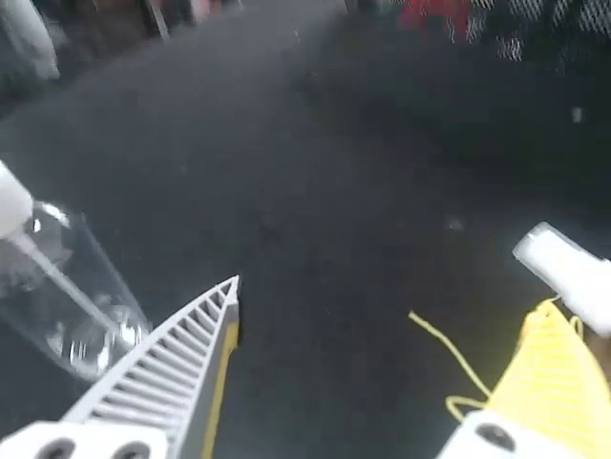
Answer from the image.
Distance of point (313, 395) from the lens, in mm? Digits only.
198
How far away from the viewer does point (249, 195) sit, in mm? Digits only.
282
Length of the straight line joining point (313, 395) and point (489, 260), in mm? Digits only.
119
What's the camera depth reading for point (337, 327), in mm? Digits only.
218
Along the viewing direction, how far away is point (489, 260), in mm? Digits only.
237
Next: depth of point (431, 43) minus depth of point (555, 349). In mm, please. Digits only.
289
